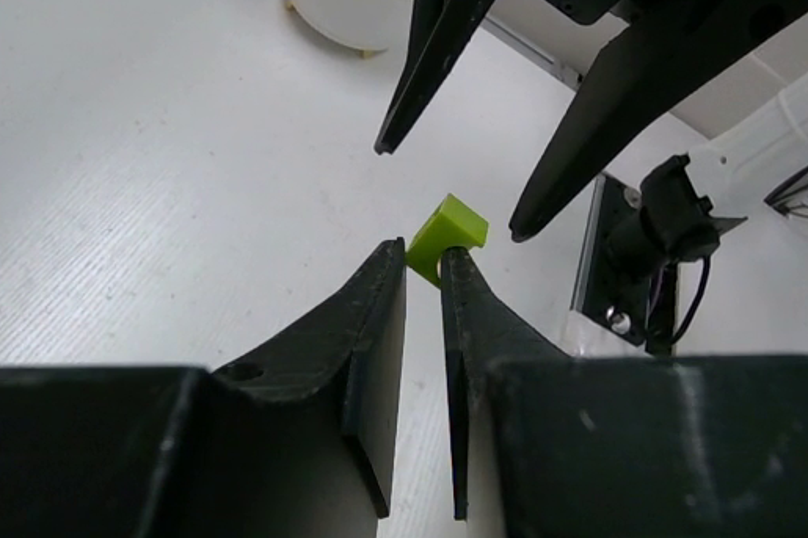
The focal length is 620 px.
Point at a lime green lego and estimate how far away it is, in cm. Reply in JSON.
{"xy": [451, 234], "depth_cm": 14.0}
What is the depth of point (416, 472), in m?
0.44
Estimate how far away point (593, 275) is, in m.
0.62
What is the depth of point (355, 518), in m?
0.08
